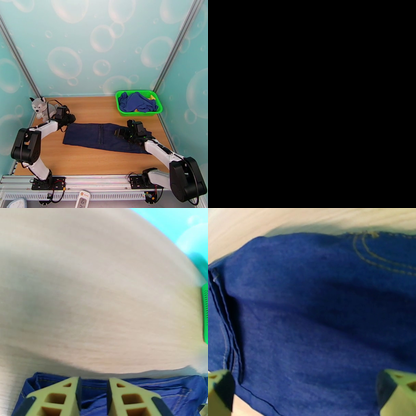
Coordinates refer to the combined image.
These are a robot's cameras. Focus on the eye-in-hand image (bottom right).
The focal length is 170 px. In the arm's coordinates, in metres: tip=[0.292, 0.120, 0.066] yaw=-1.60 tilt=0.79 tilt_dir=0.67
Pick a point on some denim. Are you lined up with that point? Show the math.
Denim: at (322, 313)
Spot straight below the gripper: (340, 363)
Gap right in the image ≈ -0.012 m
Gap up in the image ≈ 0.042 m
Image right, in the arm's axes = (cos(yaw), sin(yaw)) = (cos(-1.60), sin(-1.60)) = (-0.029, -1.000)
Image up, in the arm's axes = (-sin(yaw), cos(yaw)) = (1.000, -0.029)
Move = gap right × image right + gap up × image up = -0.012 × (-0.029, -1.000) + 0.042 × (1.000, -0.029) = (0.042, 0.011) m
New position = tip + move = (0.292, 0.120) + (0.042, 0.011) = (0.334, 0.131) m
Length of the move = √(0.042² + 0.011²) = 0.043 m
Lined up (within 0.02 m)? 0.043 ≥ 0.02, so no
